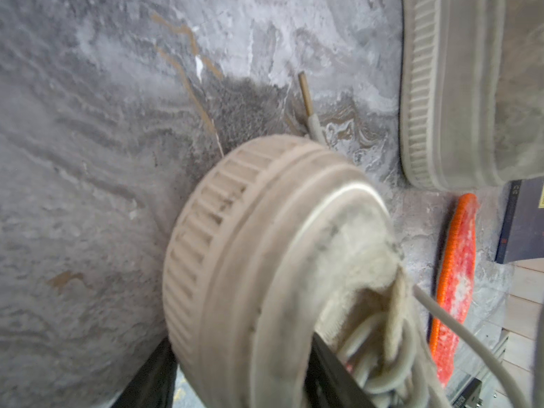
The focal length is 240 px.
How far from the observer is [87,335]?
7.0 cm

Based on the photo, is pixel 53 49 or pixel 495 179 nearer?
pixel 53 49

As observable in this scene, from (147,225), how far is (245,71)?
0.068 metres

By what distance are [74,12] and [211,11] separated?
0.043m

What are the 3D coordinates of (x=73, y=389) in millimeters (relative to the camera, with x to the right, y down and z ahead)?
(-67, 59, 69)

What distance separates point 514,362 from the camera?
0.598m

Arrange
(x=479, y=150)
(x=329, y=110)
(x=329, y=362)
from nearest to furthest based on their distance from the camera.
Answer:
1. (x=329, y=362)
2. (x=329, y=110)
3. (x=479, y=150)

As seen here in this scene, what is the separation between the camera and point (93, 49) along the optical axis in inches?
2.47

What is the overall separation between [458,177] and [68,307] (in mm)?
210

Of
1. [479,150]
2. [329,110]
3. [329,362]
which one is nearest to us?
[329,362]

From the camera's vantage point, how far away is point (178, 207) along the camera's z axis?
0.277 ft

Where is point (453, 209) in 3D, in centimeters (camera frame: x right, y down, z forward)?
(17.7, 0.6, 26.2)

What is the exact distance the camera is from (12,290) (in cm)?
5.7

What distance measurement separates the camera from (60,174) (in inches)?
2.40

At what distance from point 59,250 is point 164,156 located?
4.2 centimetres

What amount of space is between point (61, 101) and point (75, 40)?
1.6cm

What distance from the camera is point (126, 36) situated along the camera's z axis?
68 mm

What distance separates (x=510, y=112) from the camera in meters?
0.137

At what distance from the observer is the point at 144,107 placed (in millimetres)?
73

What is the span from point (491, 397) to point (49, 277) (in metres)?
0.853

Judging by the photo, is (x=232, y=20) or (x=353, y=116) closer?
(x=232, y=20)

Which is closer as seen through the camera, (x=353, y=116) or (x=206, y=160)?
(x=206, y=160)

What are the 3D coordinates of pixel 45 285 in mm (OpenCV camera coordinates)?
(-68, 23, 62)
